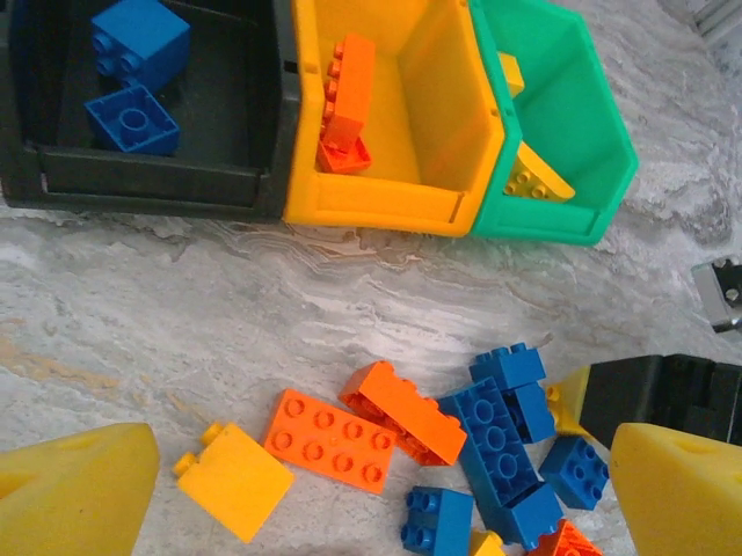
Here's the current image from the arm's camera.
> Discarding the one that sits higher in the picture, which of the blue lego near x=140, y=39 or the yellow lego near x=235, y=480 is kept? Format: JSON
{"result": "the yellow lego"}
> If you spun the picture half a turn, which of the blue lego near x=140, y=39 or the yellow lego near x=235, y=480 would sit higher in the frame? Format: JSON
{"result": "the yellow lego"}
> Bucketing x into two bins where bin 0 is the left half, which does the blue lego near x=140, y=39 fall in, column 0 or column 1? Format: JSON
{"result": "column 0"}
